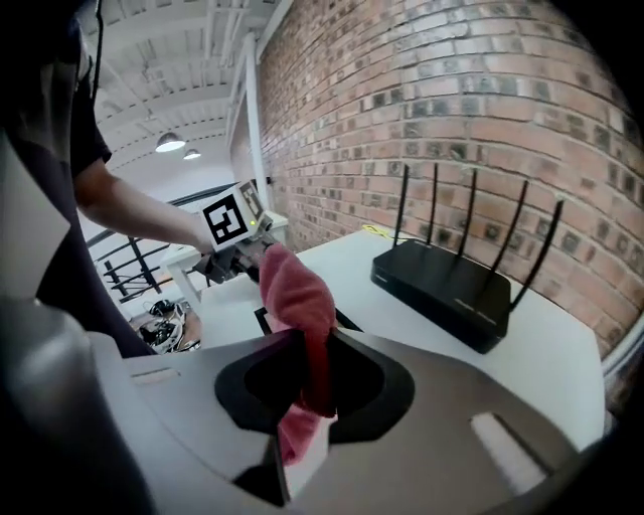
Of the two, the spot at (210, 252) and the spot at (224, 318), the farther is the spot at (224, 318).
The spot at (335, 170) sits 67.6 centimetres from the camera.
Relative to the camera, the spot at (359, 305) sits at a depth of 24.7 centimetres.
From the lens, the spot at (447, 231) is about 36.6 centimetres away.
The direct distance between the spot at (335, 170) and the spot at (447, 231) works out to 54.7 centimetres.
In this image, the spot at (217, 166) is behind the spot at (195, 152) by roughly 64.5 centimetres.
